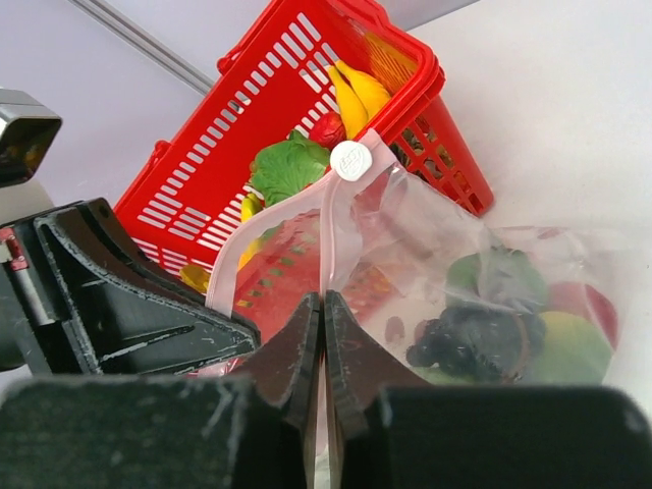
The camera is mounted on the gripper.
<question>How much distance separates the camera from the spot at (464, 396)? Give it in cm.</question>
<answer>About 3.2 centimetres</answer>
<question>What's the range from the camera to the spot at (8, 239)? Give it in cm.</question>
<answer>About 19.4 centimetres</answer>
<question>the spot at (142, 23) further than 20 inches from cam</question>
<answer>Yes</answer>
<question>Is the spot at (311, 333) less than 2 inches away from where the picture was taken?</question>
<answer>No</answer>
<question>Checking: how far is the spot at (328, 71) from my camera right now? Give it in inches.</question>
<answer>About 23.8 inches</answer>
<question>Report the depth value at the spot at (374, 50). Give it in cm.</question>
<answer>About 46.2 centimetres</answer>
